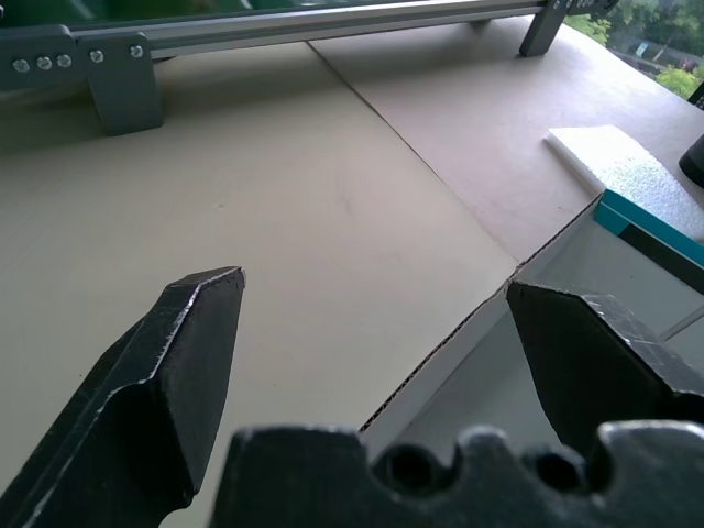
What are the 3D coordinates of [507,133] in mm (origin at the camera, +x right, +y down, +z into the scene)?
(157, -126, 417)

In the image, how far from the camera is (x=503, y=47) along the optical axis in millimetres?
561

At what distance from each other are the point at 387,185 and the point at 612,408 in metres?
0.28

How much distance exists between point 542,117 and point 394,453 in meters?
0.48

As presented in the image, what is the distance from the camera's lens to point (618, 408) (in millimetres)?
67

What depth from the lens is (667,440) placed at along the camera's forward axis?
0.05 metres

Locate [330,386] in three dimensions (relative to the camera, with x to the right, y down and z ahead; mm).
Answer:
(-7, 61, 216)

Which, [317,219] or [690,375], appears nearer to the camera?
[690,375]

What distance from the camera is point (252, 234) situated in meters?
0.28

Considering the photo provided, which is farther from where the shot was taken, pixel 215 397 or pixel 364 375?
pixel 364 375

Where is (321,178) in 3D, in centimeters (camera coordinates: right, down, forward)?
(-1.8, -6.4, 32.5)

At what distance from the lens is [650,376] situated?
61mm

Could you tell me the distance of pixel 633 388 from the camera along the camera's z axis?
6.4 centimetres

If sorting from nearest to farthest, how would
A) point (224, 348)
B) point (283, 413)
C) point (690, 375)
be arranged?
1. point (690, 375)
2. point (224, 348)
3. point (283, 413)

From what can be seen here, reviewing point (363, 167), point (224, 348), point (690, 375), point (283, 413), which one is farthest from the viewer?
point (363, 167)

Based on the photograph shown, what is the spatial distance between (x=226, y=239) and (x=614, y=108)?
1.557 ft

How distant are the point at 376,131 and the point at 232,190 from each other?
0.15m

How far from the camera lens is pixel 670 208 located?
1.174 feet

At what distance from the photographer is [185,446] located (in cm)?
6.5

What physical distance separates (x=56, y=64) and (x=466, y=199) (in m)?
0.28

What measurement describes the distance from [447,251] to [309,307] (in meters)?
0.11

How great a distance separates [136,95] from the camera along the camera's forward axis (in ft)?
0.97
